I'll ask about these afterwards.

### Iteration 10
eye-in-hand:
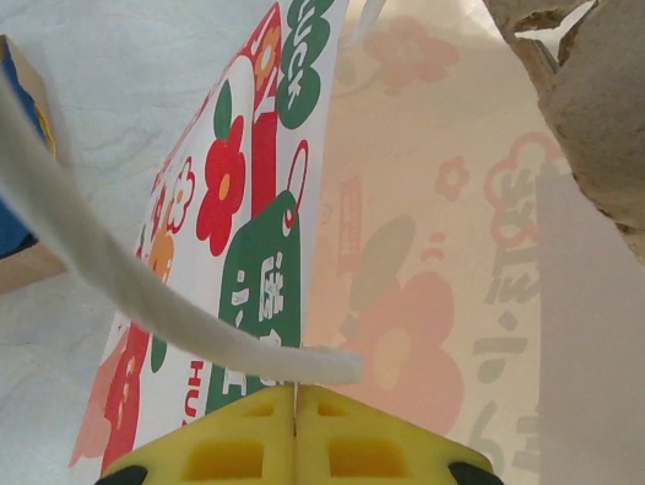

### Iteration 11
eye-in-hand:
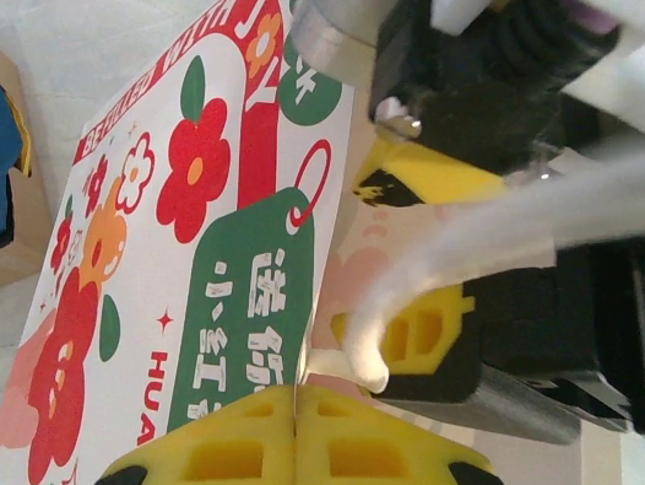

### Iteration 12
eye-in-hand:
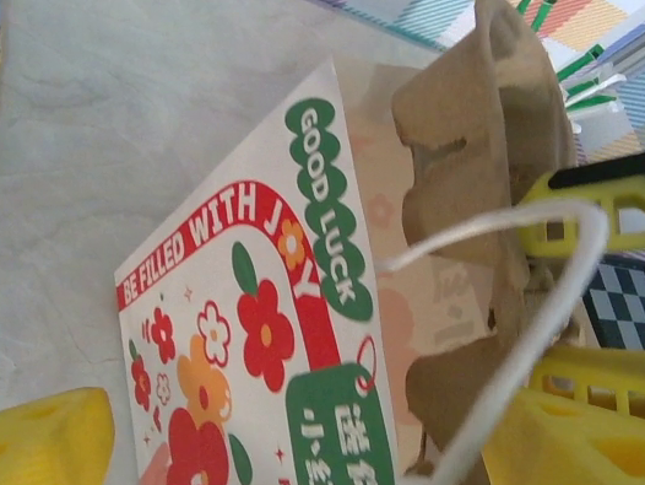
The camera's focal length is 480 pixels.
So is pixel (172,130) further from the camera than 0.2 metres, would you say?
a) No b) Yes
b
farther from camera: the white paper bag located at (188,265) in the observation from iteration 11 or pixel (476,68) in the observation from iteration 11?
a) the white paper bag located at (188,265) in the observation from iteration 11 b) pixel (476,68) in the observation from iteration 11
a
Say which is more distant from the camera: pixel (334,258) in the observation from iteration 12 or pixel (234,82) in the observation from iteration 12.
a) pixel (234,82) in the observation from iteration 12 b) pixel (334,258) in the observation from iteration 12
a
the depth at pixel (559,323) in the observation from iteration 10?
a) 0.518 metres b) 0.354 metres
b
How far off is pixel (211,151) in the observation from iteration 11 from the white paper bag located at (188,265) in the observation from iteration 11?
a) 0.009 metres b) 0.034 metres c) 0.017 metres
b
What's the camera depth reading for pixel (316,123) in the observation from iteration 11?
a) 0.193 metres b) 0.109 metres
b
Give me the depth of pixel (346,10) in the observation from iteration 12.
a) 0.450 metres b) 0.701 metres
b
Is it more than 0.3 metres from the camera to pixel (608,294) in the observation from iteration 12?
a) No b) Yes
b
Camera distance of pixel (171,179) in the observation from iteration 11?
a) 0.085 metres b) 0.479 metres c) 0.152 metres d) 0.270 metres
c
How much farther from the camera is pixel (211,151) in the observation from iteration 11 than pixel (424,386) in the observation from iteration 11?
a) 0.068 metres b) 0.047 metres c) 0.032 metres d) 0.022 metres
c
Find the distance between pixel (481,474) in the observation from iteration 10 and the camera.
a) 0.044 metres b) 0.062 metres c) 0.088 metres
b
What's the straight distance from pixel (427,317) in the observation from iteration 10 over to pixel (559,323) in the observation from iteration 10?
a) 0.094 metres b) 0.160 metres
a
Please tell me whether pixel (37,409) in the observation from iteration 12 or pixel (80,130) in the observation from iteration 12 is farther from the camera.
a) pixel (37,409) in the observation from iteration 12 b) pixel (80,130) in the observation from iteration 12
b
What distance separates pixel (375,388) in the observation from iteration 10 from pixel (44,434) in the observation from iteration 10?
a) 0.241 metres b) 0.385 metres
a
